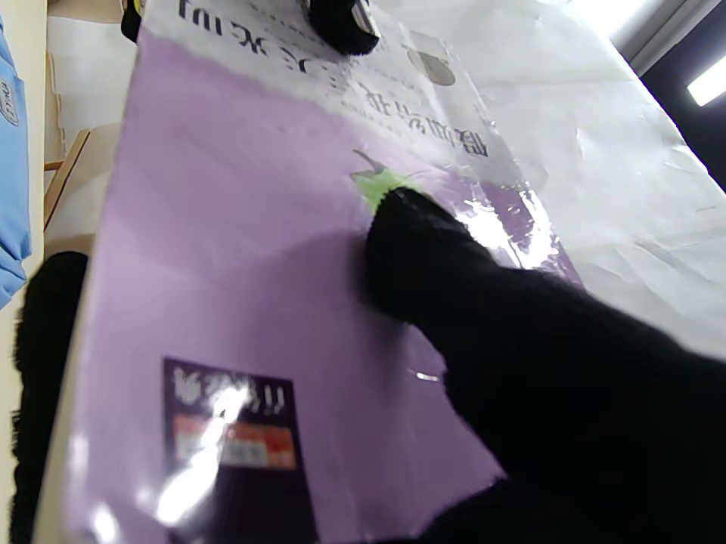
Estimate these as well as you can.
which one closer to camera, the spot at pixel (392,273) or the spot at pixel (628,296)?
The spot at pixel (392,273).
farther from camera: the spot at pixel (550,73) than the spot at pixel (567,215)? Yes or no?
Yes.
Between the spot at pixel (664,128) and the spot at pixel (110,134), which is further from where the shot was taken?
The spot at pixel (664,128).
